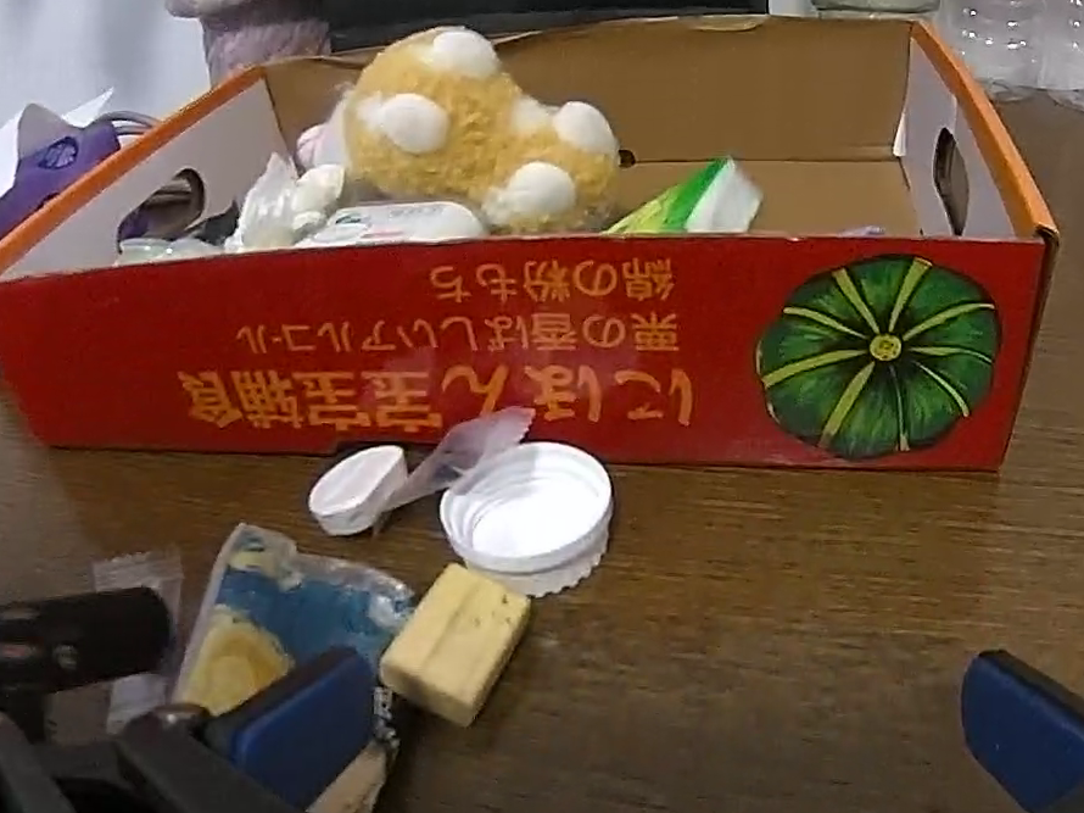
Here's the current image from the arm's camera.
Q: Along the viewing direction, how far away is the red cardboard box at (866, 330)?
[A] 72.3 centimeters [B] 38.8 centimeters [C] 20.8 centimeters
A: C
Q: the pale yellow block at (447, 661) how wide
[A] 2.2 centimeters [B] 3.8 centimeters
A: A
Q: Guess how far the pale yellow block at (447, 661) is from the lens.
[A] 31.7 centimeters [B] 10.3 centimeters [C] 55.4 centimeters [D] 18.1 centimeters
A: D
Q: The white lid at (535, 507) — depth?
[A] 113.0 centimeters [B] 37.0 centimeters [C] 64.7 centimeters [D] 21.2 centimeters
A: D
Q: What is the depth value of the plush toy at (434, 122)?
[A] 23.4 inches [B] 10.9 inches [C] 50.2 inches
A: B
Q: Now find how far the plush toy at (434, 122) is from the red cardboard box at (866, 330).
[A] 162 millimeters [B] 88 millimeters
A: A
